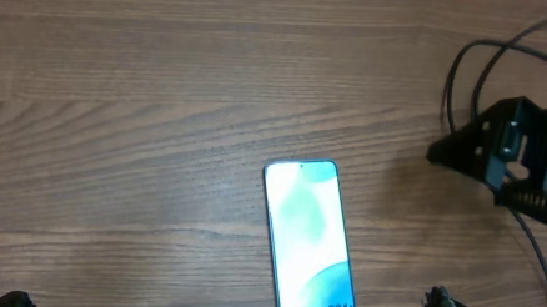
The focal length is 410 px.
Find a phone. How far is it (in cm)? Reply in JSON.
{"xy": [315, 296], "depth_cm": 38.0}
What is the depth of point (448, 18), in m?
0.484
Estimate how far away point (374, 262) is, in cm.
40.6
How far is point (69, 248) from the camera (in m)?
0.360
